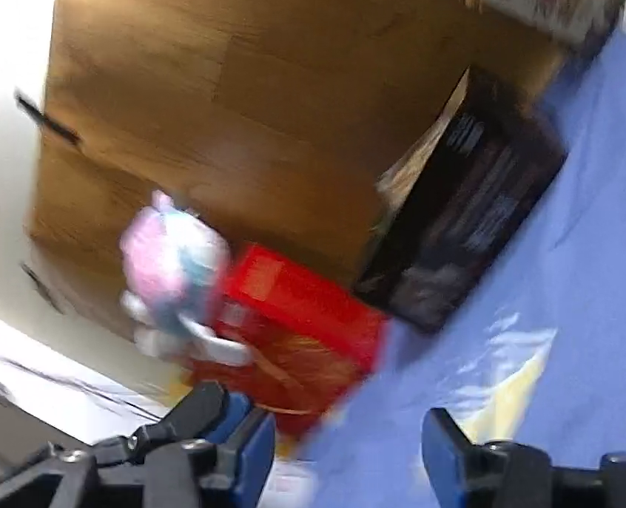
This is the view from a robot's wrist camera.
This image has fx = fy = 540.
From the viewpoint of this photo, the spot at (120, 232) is 758 millimetres away.
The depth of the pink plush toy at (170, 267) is 614 millimetres.
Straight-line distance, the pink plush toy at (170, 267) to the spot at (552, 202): 426 millimetres.
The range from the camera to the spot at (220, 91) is 590 millimetres.
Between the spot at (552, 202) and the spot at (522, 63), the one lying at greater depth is the spot at (522, 63).
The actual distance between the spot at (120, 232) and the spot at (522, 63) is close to 570 millimetres.
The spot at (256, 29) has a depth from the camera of 535 millimetres.
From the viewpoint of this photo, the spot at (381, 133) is 581 millimetres away.
